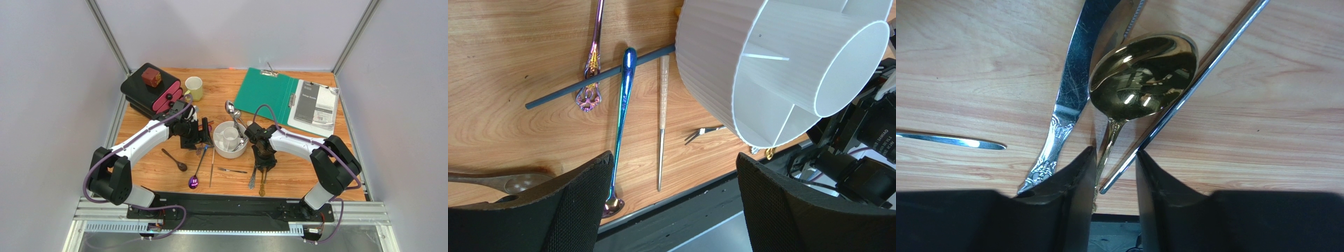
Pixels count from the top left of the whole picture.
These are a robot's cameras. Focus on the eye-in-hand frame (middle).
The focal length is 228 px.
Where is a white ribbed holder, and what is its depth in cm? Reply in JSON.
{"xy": [722, 68], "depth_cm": 13.9}
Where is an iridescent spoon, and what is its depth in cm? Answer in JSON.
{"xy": [621, 121], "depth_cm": 20.7}
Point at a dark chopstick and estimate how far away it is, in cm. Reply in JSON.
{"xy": [558, 93], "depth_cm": 16.8}
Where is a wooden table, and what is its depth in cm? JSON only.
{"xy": [511, 121], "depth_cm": 17.3}
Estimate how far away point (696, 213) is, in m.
0.386
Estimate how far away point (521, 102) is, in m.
0.170
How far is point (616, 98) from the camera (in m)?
0.206
